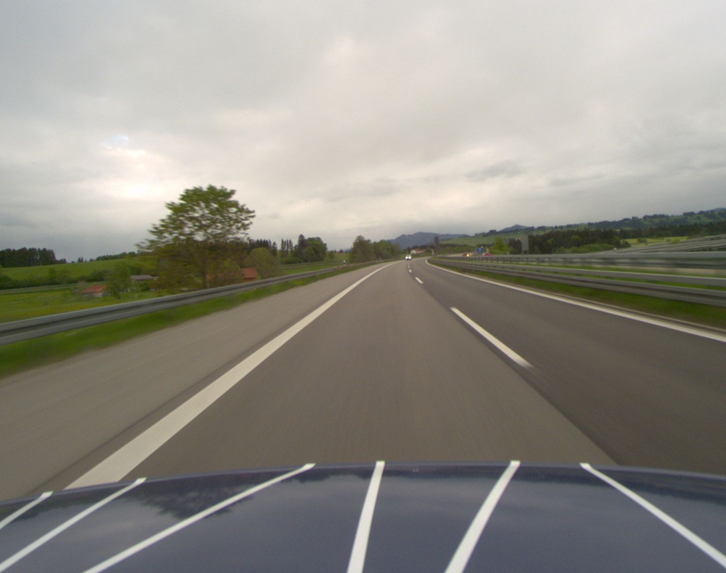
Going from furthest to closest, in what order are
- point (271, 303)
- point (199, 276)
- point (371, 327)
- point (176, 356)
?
1. point (199, 276)
2. point (271, 303)
3. point (371, 327)
4. point (176, 356)

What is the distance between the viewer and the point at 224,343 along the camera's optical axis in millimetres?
8318

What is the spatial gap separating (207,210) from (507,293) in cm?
2249

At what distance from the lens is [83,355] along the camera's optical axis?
7.53m

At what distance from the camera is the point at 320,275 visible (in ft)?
107

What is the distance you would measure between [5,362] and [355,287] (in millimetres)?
16740

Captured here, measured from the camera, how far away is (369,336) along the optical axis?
858 centimetres

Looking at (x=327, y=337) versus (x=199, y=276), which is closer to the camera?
(x=327, y=337)

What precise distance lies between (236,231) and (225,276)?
361 cm

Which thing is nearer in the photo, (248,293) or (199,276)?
(248,293)

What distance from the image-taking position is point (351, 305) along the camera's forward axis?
45.6ft

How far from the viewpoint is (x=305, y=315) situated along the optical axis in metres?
12.0

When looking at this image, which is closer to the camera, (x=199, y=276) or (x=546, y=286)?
(x=546, y=286)

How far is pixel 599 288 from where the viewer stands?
473 inches

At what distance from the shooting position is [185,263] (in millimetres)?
30179

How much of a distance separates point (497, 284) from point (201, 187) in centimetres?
2036

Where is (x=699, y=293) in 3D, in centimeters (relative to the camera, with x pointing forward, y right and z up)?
(911, 795, -15)

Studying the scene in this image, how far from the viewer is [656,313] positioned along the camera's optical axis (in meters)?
9.07

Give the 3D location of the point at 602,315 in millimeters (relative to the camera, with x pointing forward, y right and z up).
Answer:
(10308, 6308, -749)

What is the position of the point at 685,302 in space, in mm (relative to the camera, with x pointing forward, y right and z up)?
(8394, 7009, -352)

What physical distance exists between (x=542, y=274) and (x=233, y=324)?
1307 centimetres

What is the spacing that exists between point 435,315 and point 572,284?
243 inches

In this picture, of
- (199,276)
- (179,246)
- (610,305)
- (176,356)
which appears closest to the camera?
(176,356)
